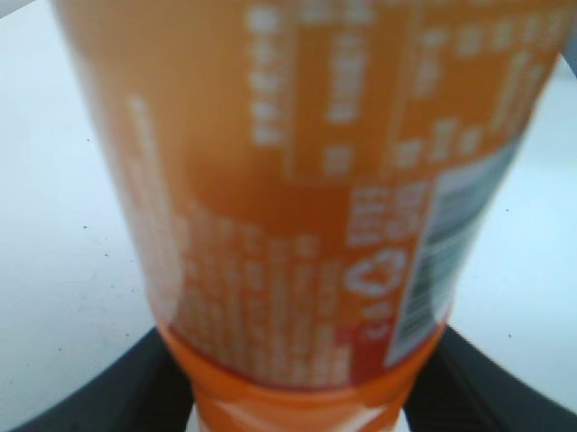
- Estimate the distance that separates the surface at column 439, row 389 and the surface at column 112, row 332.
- Approximately 142 mm
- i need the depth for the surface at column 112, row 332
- Approximately 186 mm
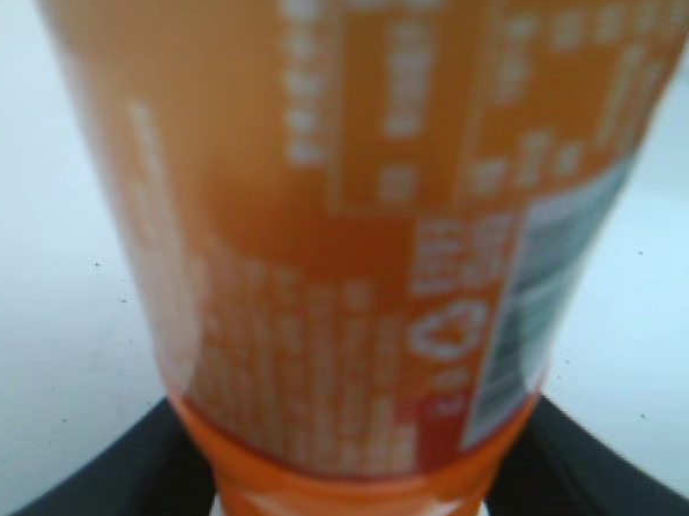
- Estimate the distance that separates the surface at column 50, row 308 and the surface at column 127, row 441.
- Approximately 149 mm
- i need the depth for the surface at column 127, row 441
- Approximately 86 mm
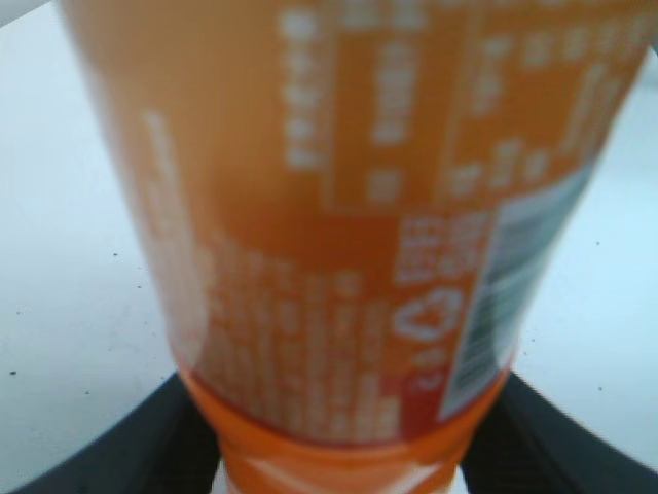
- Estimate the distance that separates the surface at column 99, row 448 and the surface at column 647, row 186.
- Approximately 283 mm
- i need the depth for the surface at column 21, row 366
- Approximately 190 mm
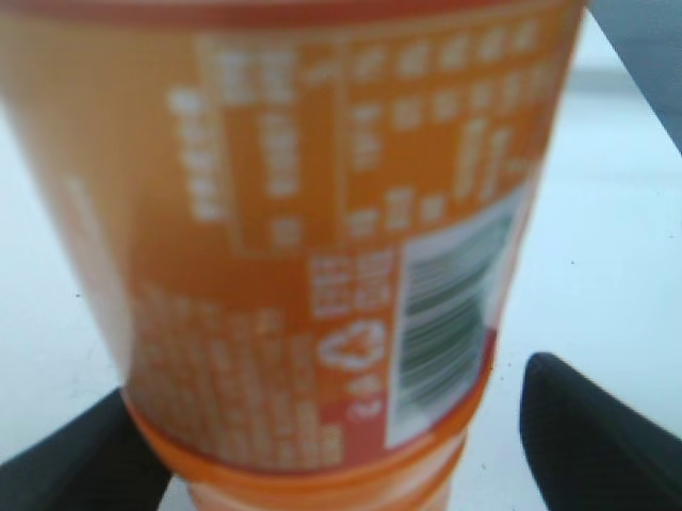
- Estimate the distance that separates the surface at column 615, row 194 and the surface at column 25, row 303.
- Approximately 295 mm
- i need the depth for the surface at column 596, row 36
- Approximately 450 mm
